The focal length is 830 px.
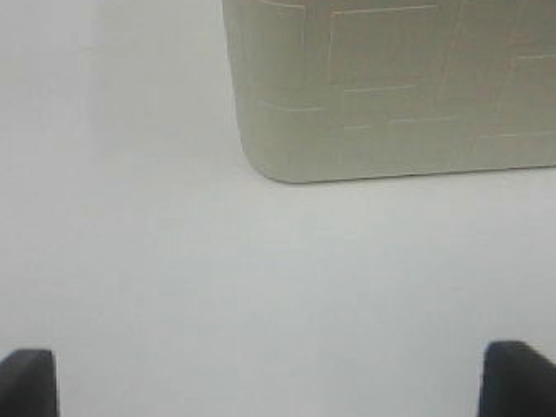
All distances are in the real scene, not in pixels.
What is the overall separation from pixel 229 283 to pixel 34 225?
0.114 m

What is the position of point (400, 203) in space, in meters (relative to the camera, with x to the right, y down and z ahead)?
(0.068, -0.003, 0.464)

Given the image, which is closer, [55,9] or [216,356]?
[216,356]

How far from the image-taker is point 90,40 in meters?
0.550

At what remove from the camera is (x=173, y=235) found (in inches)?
17.62

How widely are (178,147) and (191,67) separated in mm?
71

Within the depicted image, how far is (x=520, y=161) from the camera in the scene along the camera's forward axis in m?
0.465

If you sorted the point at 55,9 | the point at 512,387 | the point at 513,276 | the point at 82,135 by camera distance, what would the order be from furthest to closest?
the point at 55,9 > the point at 82,135 > the point at 513,276 > the point at 512,387

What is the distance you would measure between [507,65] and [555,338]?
0.440 feet

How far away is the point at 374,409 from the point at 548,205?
162 millimetres

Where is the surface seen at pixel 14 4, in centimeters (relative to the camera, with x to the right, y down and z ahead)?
(-18.4, -14.2, 57.5)

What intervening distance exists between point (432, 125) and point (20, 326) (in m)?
0.231

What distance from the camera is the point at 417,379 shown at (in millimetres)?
395

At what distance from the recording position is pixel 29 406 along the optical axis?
104 millimetres

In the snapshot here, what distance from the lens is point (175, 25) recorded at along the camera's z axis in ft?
1.842

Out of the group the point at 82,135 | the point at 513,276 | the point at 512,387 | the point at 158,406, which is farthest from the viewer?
the point at 82,135

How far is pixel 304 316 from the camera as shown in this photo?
41.6cm

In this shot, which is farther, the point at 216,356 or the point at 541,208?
the point at 541,208

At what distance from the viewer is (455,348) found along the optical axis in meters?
0.406

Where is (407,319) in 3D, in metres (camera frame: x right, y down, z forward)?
(0.064, 0.055, 0.416)

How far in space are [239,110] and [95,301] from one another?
0.126m

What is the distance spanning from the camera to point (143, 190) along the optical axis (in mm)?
468

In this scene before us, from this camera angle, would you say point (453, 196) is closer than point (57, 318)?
No
